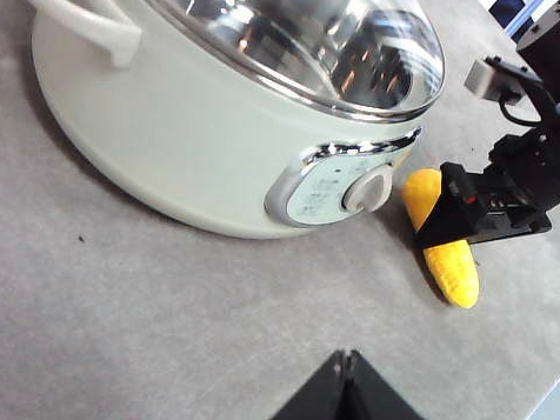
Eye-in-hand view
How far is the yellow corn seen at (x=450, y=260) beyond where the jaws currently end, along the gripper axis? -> about 31.6 cm
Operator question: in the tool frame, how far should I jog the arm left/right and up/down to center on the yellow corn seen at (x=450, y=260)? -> right by 8.7 cm; down by 8.6 cm
